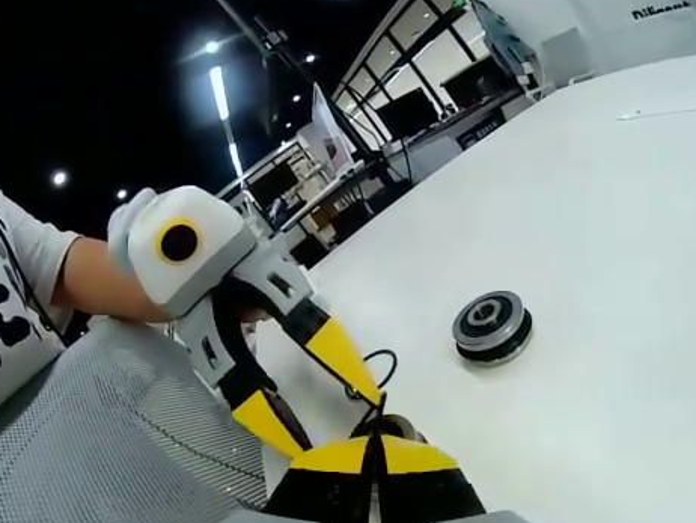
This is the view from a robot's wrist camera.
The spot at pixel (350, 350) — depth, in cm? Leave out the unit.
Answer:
14.6
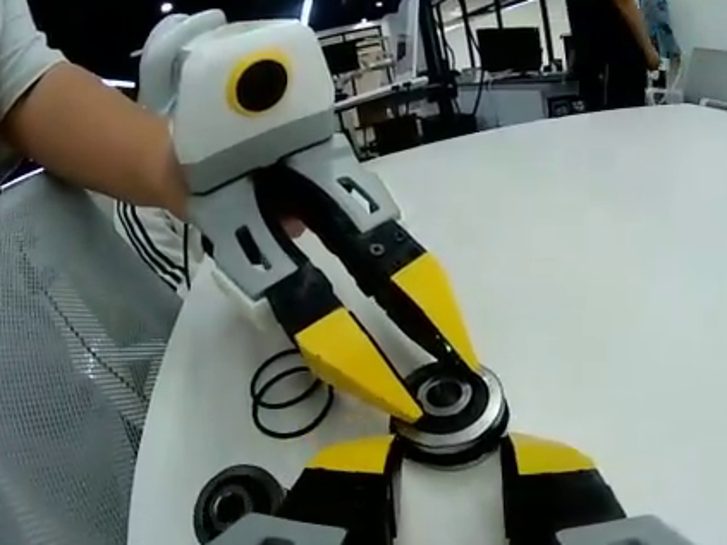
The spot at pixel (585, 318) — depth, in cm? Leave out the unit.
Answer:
15.3
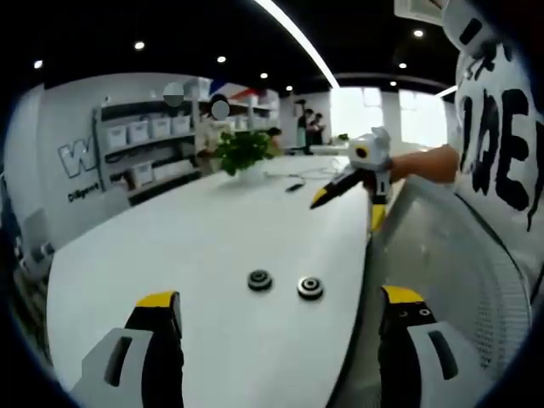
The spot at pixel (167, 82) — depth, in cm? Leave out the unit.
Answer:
196.5
